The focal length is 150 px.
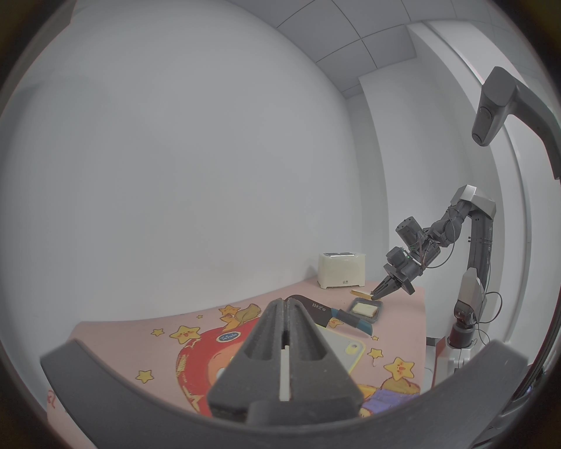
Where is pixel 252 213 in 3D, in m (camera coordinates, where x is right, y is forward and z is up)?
(-0.113, 0.614, 0.044)

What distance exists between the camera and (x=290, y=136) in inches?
31.50

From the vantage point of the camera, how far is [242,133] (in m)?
0.589

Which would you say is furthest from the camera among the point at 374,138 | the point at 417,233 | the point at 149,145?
the point at 374,138

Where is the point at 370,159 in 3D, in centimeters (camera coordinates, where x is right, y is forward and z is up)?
(101.0, 147.3, 72.4)

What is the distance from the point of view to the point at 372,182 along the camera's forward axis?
1465 mm

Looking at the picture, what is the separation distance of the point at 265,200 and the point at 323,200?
0.484 meters

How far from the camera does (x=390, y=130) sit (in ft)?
3.842

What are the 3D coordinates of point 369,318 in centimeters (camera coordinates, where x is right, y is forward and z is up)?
(27.6, 38.5, -29.3)

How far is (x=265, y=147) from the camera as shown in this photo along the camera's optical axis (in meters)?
0.675

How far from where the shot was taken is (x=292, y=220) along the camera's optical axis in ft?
2.548

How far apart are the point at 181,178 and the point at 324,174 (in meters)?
0.890

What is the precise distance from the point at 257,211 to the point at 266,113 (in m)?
0.532

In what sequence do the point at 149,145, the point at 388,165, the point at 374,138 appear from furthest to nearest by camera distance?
1. the point at 374,138
2. the point at 388,165
3. the point at 149,145

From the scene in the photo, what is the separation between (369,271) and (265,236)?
1355 millimetres

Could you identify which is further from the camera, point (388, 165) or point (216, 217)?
point (388, 165)

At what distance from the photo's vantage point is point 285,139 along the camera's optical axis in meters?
0.771

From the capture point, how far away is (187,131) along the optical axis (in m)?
0.434

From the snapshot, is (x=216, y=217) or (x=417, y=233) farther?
(x=216, y=217)

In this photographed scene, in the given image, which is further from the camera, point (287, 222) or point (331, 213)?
point (331, 213)

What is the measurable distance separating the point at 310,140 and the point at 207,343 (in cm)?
114.0

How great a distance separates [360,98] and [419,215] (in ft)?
5.542

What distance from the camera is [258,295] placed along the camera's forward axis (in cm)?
60.9
